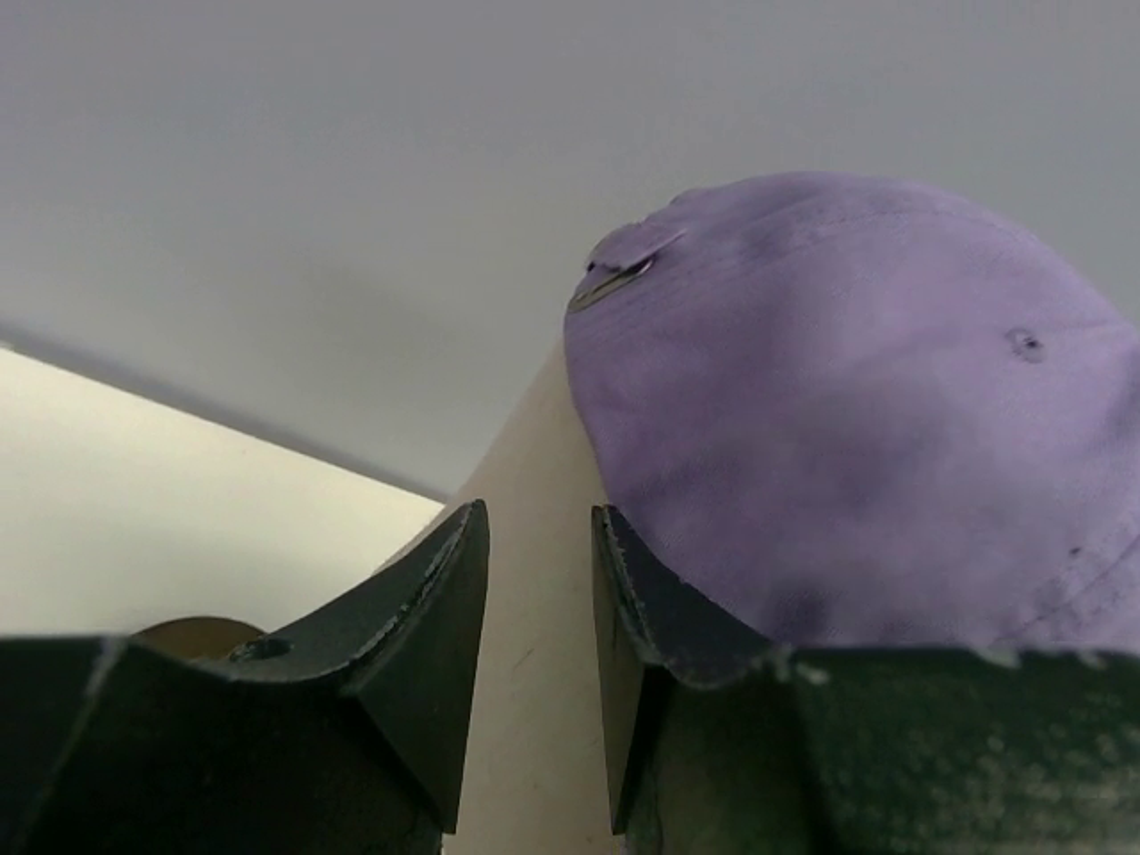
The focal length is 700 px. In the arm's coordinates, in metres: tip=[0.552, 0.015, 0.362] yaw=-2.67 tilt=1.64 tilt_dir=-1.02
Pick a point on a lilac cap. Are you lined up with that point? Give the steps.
Lilac cap: at (855, 410)
Where the gripper would land, going straight down: (542, 516)
Error right in the image ≈ 0.017 m
Error up in the image ≈ 0.003 m
Image right, in the arm's axes = (cos(yaw), sin(yaw)) = (cos(-2.67), sin(-2.67)) = (-0.891, -0.454)
Image up, in the arm's axes = (-sin(yaw), cos(yaw)) = (0.454, -0.891)
Move = error right × image right + error up × image up = 0.017 × (-0.891, -0.454) + 0.003 × (0.454, -0.891) = (-0.014, -0.010) m
Goal = tip + move = (0.552, 0.015) + (-0.014, -0.010) = (0.538, 0.005) m
Length of the move = √((-0.014)² + (-0.010)²) = 0.017 m
Lined up (within 0.02 m)? 0.017 < 0.02, so yes
